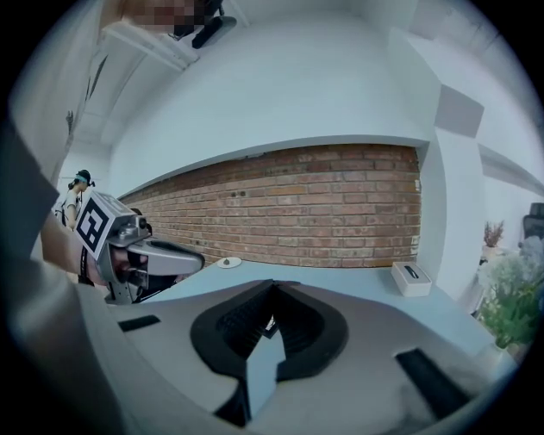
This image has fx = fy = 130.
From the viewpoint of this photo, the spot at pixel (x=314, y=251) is 68.9 centimetres away.
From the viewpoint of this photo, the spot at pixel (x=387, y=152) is 51.1 centimetres away.
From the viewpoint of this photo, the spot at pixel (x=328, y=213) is 65.0 centimetres away.
